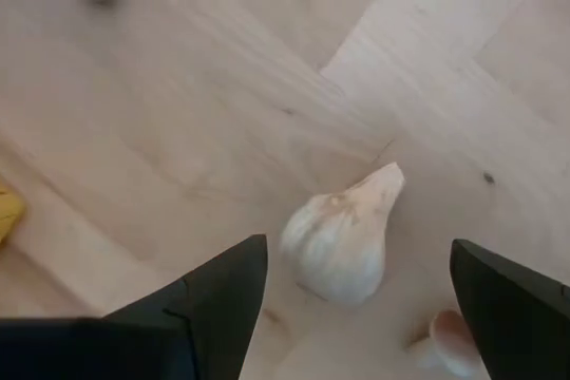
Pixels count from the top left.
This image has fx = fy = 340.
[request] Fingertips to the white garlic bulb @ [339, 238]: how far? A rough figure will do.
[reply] 1 inch
